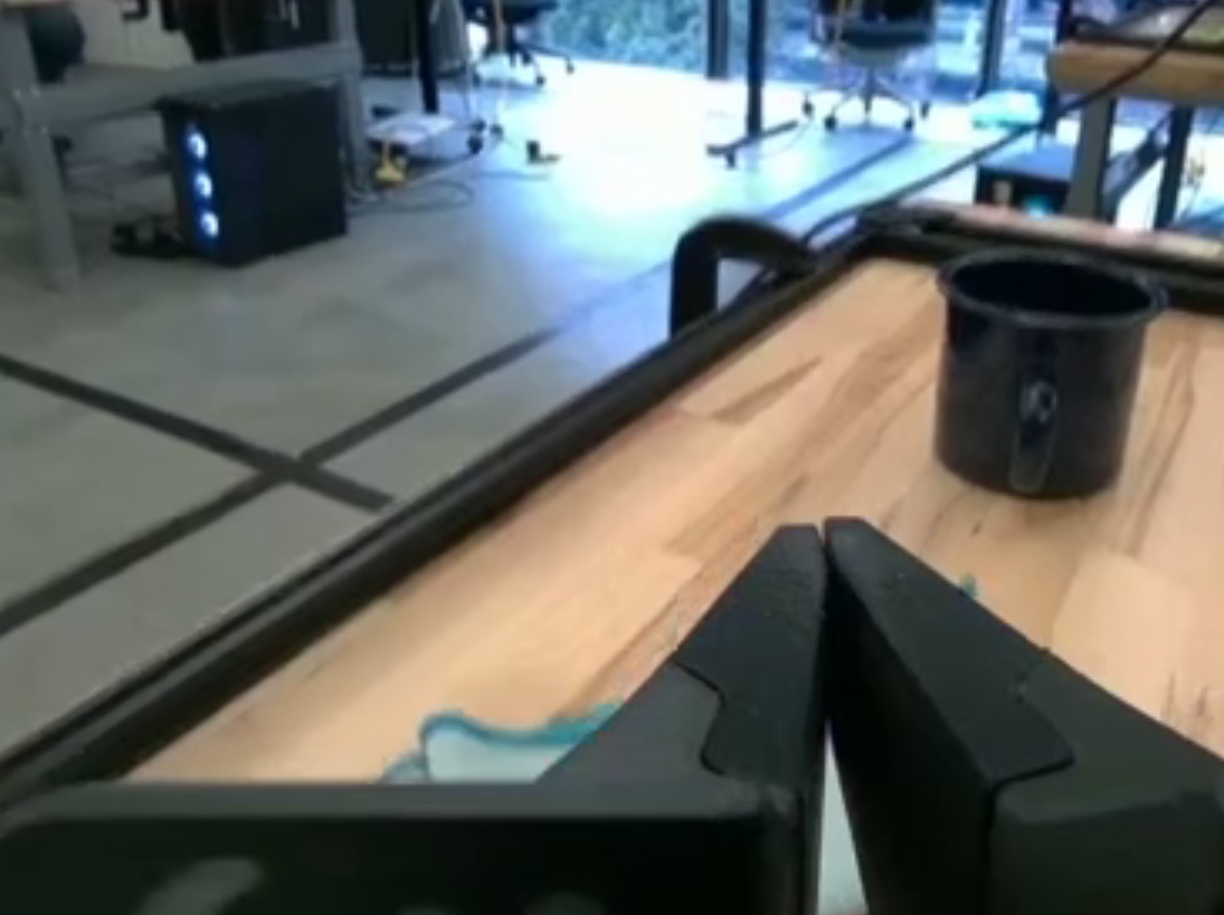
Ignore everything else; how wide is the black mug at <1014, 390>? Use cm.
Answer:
8.6
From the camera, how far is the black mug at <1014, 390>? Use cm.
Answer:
47.9
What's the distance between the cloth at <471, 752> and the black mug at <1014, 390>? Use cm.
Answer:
27.9
